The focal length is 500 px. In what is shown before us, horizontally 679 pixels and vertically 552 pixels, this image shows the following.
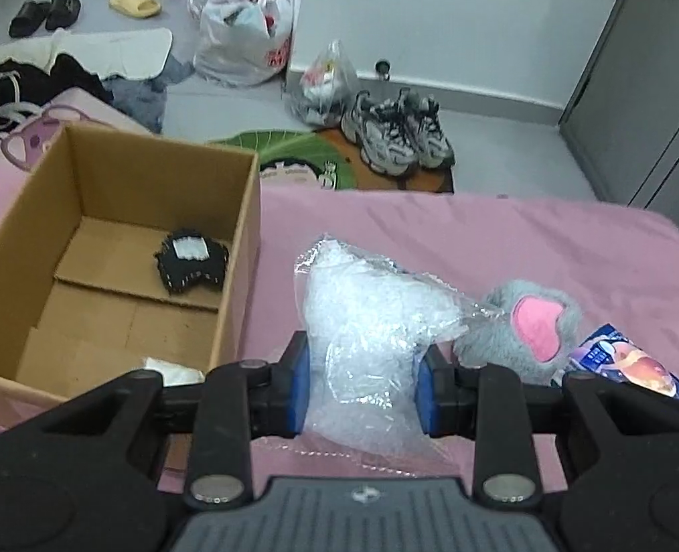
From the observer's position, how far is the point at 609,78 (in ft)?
4.05

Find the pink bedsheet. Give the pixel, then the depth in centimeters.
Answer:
(570, 240), 45.4 centimeters

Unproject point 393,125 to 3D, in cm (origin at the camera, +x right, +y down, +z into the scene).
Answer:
(12.9, -36.0, 115.4)

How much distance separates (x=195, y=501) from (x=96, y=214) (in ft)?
1.20

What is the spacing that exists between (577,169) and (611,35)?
1.428ft

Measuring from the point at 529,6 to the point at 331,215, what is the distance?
45.27 inches

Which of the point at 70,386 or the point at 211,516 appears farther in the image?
the point at 70,386

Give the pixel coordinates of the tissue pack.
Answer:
[631, 370]

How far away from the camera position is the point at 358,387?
0.13m

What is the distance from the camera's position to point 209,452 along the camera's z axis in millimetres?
73

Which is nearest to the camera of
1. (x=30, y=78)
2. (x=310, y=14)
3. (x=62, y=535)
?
(x=62, y=535)

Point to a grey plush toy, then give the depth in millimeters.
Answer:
(523, 323), 313 millimeters

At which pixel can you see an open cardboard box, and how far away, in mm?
[236,260], 270 mm

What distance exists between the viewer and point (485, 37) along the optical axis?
4.118 ft

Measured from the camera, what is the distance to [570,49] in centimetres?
127.7

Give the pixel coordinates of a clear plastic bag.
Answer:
(369,333)

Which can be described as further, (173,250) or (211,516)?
(173,250)

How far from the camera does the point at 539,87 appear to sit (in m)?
1.39

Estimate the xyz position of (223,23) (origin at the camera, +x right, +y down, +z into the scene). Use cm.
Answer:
(-30.8, -64.1, 113.9)

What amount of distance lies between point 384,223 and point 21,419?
32.7cm

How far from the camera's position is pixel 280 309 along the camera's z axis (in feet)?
1.21

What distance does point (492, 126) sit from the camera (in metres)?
1.42
